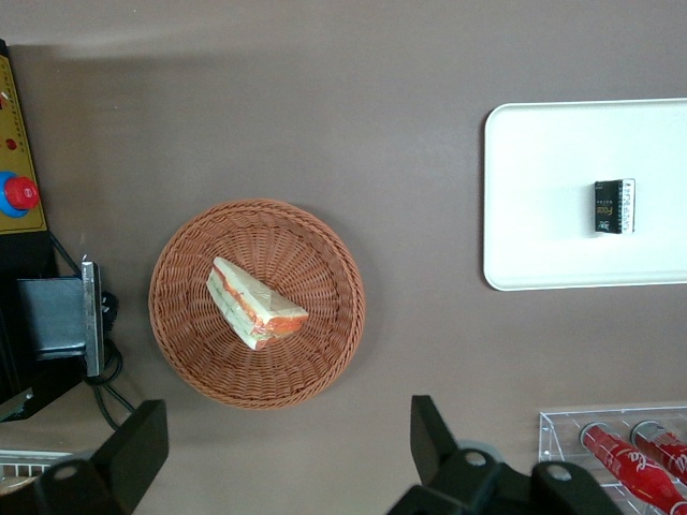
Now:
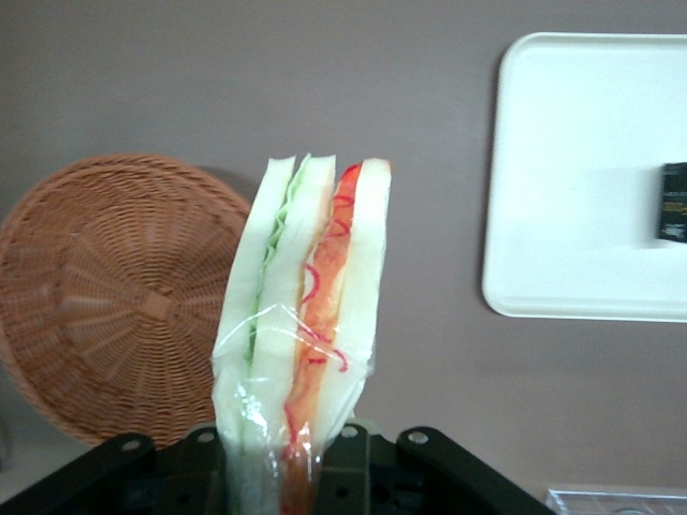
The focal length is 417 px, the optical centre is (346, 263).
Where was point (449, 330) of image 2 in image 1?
[463, 304]
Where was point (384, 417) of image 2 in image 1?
[422, 370]
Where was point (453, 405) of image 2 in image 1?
[469, 356]
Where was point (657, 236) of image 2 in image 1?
[595, 230]
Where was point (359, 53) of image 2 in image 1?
[391, 122]
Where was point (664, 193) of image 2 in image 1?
[597, 201]
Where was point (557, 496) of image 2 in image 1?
[547, 417]
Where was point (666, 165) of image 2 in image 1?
[596, 183]
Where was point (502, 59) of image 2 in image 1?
[486, 121]
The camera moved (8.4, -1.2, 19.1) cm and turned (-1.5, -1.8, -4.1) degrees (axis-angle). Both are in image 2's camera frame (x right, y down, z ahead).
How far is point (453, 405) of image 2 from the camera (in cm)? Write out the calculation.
Match in image 1: (469, 356)
Lens distortion: small
Without the rotation = (469, 356) rotated by (1.5, 1.8, 4.1) degrees = (476, 354)
Shift in y = 354 - 405 = -51 px
Pixels from centre = 354 - 263 = 91 px
Depth = (focal length * move down - pixels from centre * move ahead) / shift = (417 * (-1.2) - 91 * 19.1) / (-51) = (-500.4 - 1738.1) / (-51) = -2238.5 / (-51) = 43.9 cm
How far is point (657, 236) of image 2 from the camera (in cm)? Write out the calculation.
Match in image 1: (595, 230)
Lens distortion: small
Without the rotation = (595, 230) rotated by (1.5, 1.8, 4.1) degrees = (616, 237)
Shift in x = 616 - 657 = -41 px
Pixels from centre = 616 - 346 = 270 px
Depth = (focal length * move right - pixels from centre * move ahead) / shift = (417 * 8.4 - 270 * 19.1) / (-41) = (3502.8 - 5157) / (-41) = -1654.2 / (-41) = 40.3 cm
